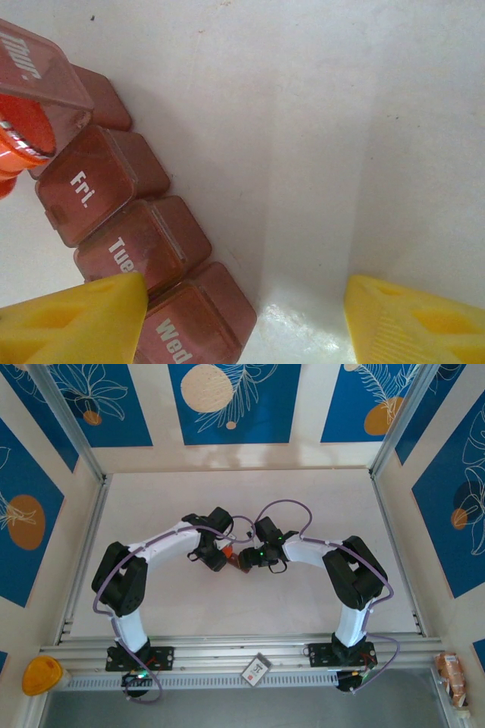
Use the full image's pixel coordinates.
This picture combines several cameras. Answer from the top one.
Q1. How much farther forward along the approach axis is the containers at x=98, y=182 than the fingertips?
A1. 0.6in.

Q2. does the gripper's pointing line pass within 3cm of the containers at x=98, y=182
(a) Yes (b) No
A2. b

